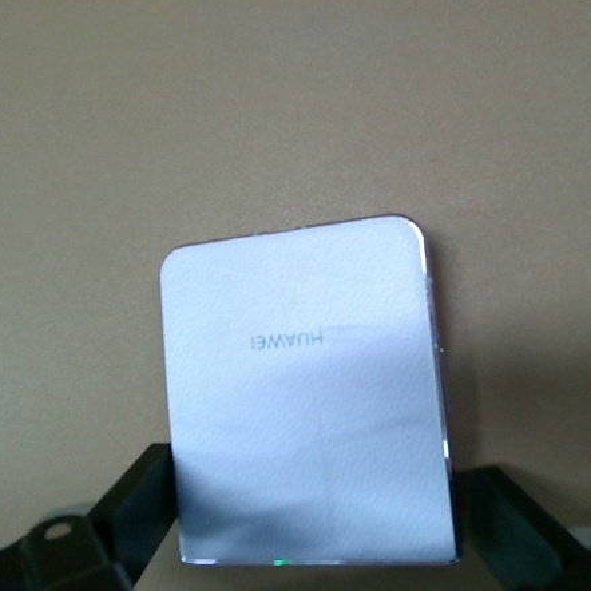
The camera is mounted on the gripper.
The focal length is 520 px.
Estimate the distance between the camera and the phone. Say it as you would aloud.
Thirteen centimetres.
Self-check: in my camera frame, up or down to aim at the phone?
Up.
